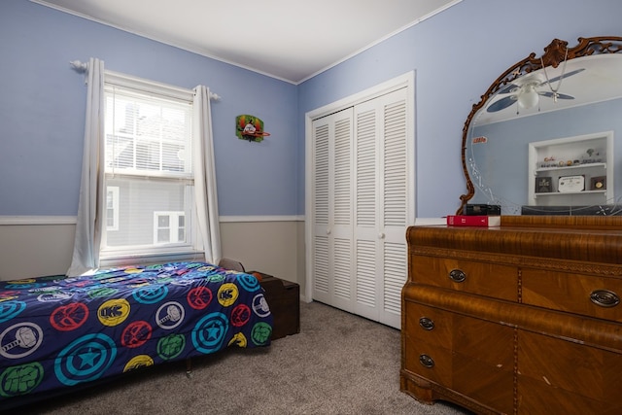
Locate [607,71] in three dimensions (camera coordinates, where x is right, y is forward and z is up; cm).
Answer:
(157, 180, 72)

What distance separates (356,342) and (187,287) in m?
1.33

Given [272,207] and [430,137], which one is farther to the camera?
[272,207]

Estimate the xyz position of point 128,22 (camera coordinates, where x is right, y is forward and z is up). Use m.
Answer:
(-1.47, 2.74, 1.49)

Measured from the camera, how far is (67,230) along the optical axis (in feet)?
8.47

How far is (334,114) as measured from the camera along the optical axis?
3508 mm

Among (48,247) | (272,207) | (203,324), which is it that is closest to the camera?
(203,324)

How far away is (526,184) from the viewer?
6.78 ft

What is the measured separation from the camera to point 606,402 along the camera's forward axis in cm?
124

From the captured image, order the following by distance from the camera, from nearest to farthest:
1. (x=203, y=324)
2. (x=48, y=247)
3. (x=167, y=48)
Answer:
1. (x=203, y=324)
2. (x=48, y=247)
3. (x=167, y=48)

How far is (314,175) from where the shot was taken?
12.3 feet

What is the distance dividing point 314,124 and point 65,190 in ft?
7.77

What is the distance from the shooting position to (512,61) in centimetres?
217

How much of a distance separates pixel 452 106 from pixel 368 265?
1527 millimetres

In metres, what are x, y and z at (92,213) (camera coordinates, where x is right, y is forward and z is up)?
(-1.64, 2.56, -0.04)

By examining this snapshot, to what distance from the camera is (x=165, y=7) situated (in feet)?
8.32

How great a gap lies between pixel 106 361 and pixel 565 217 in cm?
258

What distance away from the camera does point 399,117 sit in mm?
2871

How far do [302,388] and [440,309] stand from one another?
2.94 feet

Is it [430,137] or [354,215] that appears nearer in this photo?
[430,137]

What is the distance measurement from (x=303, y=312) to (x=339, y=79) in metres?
2.35

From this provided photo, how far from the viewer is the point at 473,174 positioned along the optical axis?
233cm

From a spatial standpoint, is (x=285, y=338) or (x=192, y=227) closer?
(x=285, y=338)
